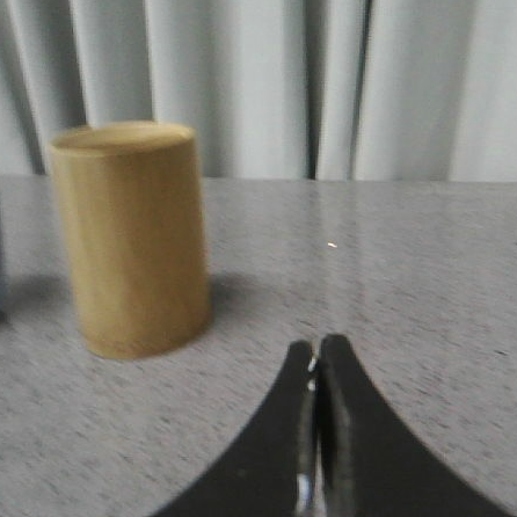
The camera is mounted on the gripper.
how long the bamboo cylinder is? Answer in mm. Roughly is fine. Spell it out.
One hundred forty-five millimetres.
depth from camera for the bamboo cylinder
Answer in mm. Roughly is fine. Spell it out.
Two hundred ninety-eight millimetres.
